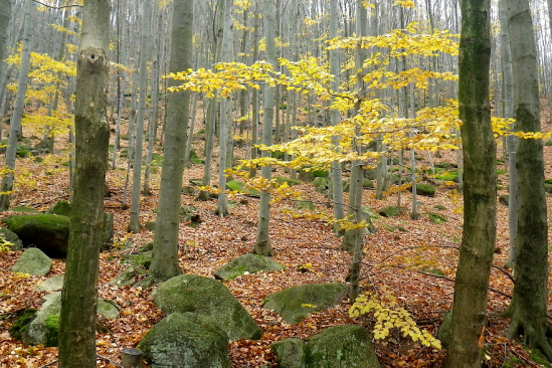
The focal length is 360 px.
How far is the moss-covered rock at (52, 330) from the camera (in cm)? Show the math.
Opposite edges: (52, 314), (50, 346)
True span ≈ 35.6 cm
Apparent span = sqrt((52 - 50)^2 + (346 - 314)^2) = 32 px
Distance from the camera = focal length * true span / apparent span = 360 * 35.6 / 32 = 400.5 cm
